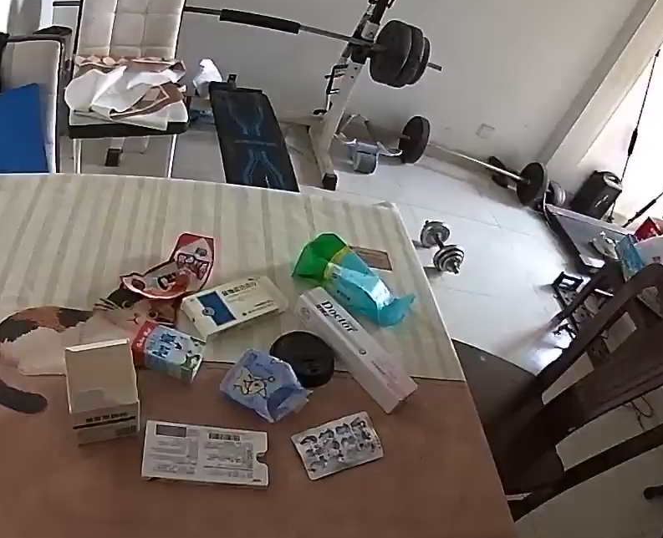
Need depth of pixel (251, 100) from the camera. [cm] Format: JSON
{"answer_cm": 235.3}
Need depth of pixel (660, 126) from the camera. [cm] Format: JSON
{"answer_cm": 299.8}
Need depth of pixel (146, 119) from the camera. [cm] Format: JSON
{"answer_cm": 161.7}
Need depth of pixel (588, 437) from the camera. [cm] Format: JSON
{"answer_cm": 188.7}
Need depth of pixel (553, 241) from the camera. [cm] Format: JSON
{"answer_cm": 294.7}
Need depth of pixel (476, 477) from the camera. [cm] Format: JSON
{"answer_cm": 65.0}
